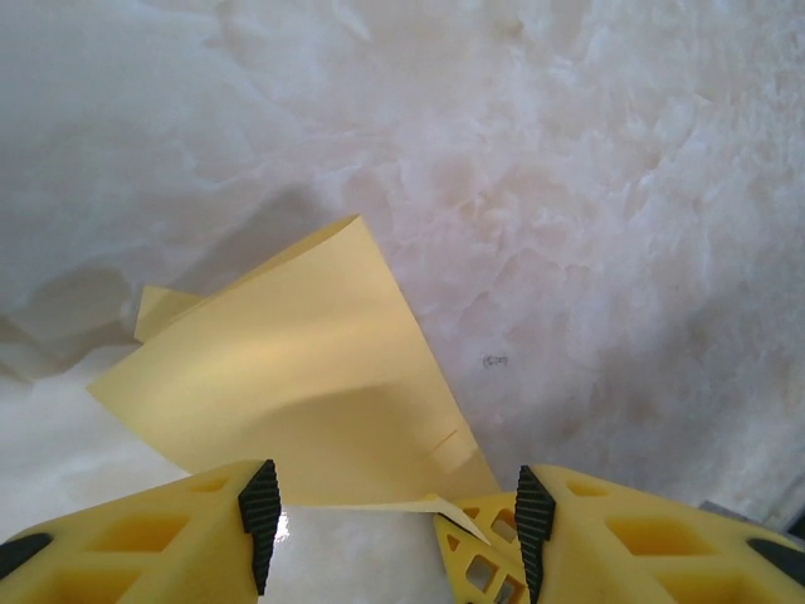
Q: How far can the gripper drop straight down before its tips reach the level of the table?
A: 90 millimetres.
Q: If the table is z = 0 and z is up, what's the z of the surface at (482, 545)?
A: 33 millimetres.
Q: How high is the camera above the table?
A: 170 millimetres.
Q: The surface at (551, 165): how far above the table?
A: 0 millimetres.
